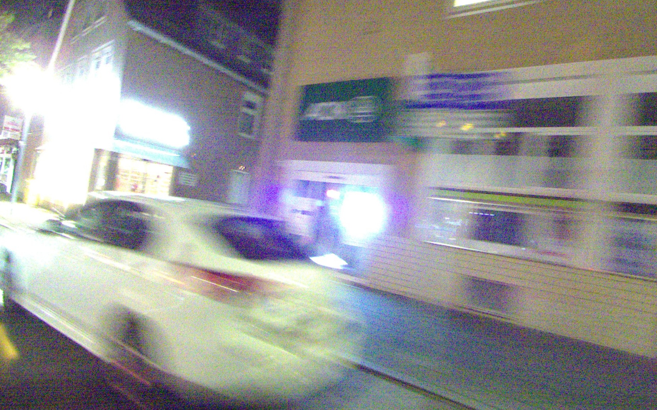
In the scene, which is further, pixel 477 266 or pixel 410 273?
pixel 410 273

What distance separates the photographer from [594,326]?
18.9 ft

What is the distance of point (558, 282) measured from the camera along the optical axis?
6088mm

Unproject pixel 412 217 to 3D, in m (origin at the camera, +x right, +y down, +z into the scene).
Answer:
(1.81, 0.26, 7.57)

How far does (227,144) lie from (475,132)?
13.3 meters

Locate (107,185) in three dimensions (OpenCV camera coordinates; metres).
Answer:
(-7.60, -0.63, 12.01)

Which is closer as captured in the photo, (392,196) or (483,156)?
(483,156)

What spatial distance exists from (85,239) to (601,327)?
728 centimetres

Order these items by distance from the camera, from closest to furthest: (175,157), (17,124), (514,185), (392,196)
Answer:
1. (514,185)
2. (392,196)
3. (175,157)
4. (17,124)

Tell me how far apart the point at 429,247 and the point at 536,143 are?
2.75 meters

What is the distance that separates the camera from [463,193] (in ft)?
23.2

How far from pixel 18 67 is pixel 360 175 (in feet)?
44.7

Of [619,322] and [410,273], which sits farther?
[410,273]

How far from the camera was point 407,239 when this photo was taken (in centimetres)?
758

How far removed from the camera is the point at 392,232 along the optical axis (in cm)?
776

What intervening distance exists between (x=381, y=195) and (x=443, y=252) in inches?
73.5

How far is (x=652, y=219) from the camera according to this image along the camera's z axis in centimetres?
549

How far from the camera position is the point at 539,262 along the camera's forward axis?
6.18 m

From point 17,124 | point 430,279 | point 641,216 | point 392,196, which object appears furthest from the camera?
point 17,124

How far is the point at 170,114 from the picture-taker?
13.5 metres

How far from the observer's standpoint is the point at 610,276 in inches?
226

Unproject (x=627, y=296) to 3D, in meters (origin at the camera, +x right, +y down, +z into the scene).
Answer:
(4.75, 1.40, 5.60)

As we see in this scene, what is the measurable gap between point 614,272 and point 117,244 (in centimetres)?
731
